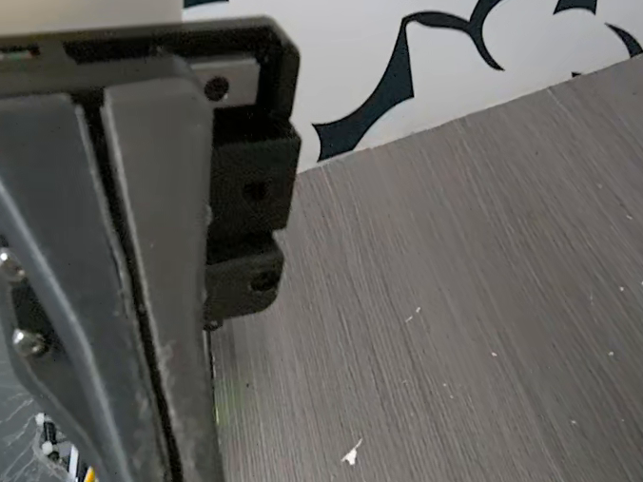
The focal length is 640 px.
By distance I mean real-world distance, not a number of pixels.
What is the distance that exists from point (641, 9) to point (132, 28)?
28.94 inches

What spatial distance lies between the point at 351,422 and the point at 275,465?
0.210ft

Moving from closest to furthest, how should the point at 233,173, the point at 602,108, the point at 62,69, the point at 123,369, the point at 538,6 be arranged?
the point at 123,369 < the point at 62,69 < the point at 233,173 < the point at 602,108 < the point at 538,6

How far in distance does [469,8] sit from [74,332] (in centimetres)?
68.1

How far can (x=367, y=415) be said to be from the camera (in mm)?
483

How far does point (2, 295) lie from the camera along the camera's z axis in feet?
0.40

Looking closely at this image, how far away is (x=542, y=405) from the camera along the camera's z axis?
46.5 centimetres

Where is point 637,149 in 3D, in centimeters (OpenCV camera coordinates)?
(25.9, -6.9, 61.2)

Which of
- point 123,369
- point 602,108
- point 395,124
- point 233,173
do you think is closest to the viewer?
point 123,369

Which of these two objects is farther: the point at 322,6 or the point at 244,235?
the point at 322,6

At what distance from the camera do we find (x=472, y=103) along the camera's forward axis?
781 mm

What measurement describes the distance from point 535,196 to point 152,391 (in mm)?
549

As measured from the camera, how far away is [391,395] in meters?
0.49

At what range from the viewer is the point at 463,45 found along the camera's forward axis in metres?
0.73

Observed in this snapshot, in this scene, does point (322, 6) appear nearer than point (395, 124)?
Yes

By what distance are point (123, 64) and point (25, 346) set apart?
2.33 inches

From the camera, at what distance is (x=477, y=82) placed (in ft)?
2.51

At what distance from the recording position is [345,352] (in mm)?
526

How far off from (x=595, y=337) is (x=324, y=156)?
1.256 ft

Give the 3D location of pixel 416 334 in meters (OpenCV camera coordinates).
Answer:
(0.068, 0.071, 0.525)

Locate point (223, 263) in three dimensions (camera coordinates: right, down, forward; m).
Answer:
(-0.026, 0.006, 0.160)

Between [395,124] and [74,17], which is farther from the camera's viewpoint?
[395,124]

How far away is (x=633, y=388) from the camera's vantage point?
0.46 m
